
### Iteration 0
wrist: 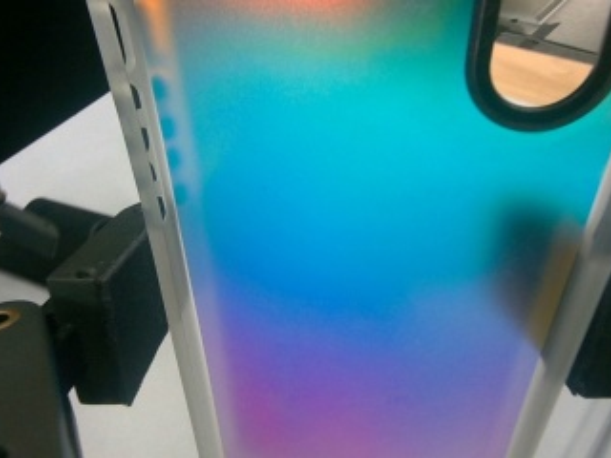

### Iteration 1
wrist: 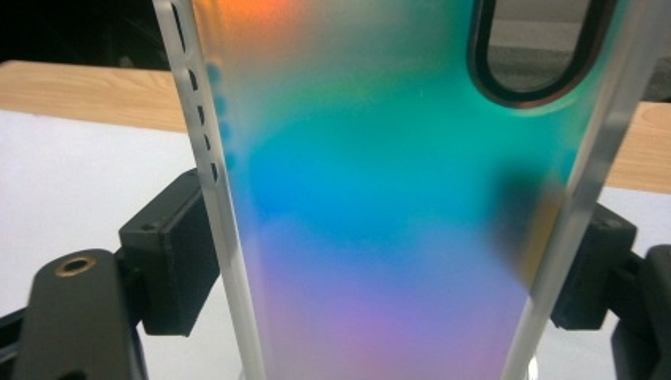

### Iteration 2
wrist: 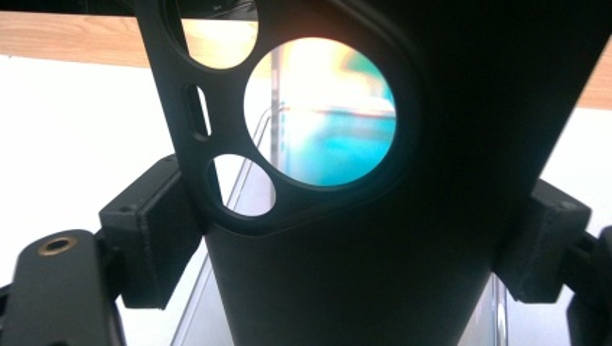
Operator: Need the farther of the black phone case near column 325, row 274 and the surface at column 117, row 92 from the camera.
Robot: The surface at column 117, row 92
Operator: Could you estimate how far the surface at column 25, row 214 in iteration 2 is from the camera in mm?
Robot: ~236 mm
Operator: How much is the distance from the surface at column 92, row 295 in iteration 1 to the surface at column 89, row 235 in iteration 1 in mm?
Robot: ~259 mm
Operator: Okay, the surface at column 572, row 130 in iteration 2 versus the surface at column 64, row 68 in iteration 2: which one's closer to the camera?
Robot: The surface at column 572, row 130 in iteration 2
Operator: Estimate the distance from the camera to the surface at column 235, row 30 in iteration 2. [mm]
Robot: ~338 mm
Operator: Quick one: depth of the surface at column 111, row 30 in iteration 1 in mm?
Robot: ~1325 mm
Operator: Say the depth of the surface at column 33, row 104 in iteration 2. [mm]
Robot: ~302 mm
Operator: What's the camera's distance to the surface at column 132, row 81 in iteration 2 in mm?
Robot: ~292 mm
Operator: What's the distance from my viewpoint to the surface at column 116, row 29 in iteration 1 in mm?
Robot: ~1331 mm
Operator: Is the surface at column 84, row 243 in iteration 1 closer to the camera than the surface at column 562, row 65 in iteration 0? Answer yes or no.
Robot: Yes
